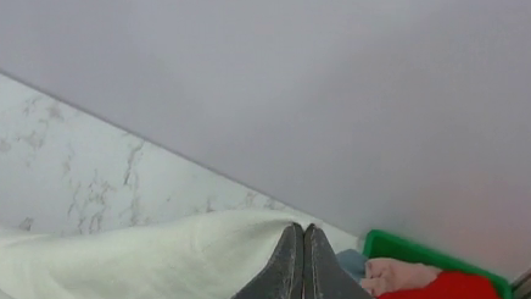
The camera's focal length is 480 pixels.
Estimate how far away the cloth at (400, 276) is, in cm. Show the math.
Physical size ≈ 4.3 cm
Edge pixels: (398, 261), (402, 290)
Size in pixels = √((402 - 398)² + (290 - 261)²) = 29 px
Distance = focal length · physical size / size in pixels = 480 · 4.3 / 29 = 71.2 cm
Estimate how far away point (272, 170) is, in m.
0.792
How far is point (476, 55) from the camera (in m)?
0.543
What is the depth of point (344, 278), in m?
0.100
